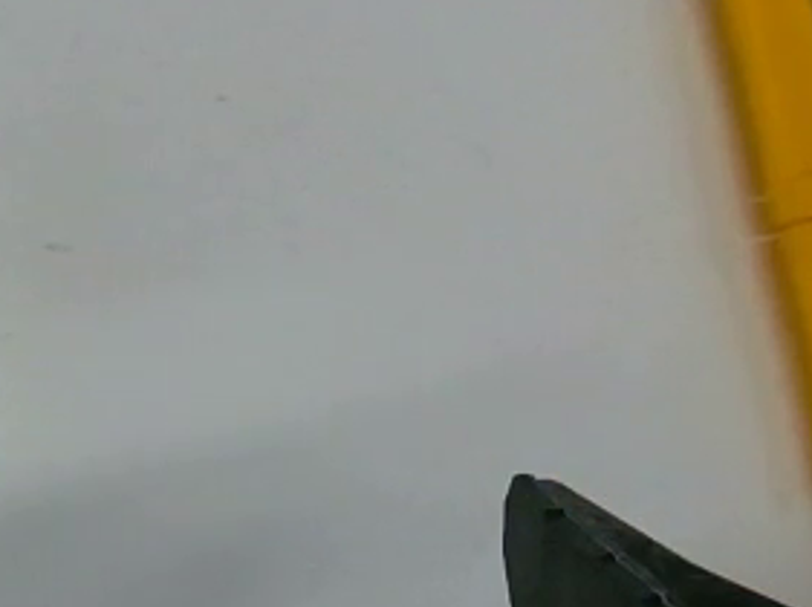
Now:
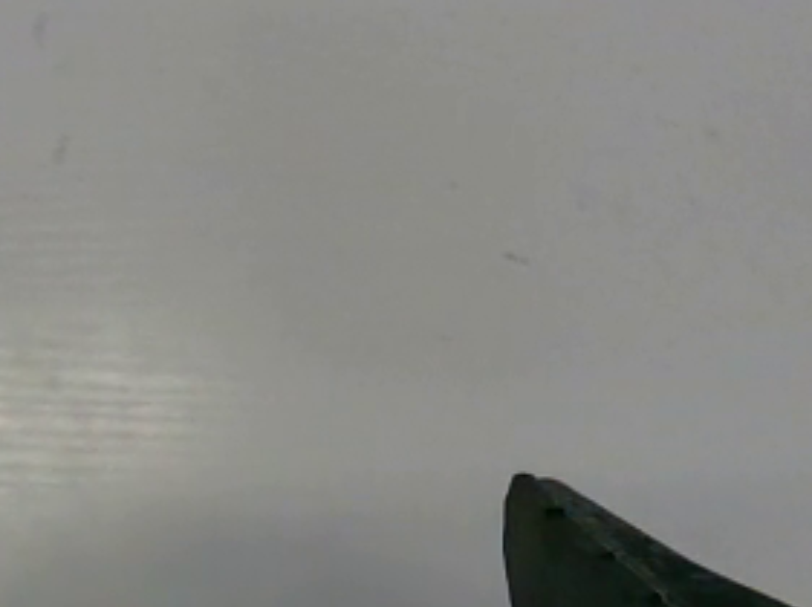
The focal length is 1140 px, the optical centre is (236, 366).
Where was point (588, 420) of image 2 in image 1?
[158, 384]
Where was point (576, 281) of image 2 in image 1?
[124, 258]
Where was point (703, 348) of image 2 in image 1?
[252, 296]
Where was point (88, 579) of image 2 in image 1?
out of view
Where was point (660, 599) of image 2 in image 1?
on the gripper
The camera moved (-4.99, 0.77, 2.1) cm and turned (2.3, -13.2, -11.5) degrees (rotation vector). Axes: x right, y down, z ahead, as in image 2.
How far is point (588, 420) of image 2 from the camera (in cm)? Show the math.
Match in image 1: (158, 384)
Lens distortion: small
With the camera's turn undone = (158, 384) rotated by (-2.3, 13.2, 11.5) degrees = (414, 441)
Disparity in x = 414 - 588 = -174 px
Pixels from centre = 414 - 236 = 178 px
Depth = (focal length * move right - pixels from centre * move ahead) / disparity = (1140 * (-4.99) - 178 * 2.1) / (-174) = (-5688.6 - 373.8) / (-174) = -6062.4 / (-174) = 34.8 cm
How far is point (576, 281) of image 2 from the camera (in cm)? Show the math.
Match in image 1: (124, 258)
Lens distortion: small
With the camera's turn undone = (124, 258) rotated by (-2.3, 13.2, 11.5) degrees = (405, 310)
Disparity in x = 405 - 576 = -171 px
Pixels from centre = 405 - 236 = 169 px
Depth = (focal length * move right - pixels from centre * move ahead) / disparity = (1140 * (-4.99) - 169 * 2.1) / (-171) = (-5688.6 - 354.9) / (-171) = -6043.5 / (-171) = 35.3 cm
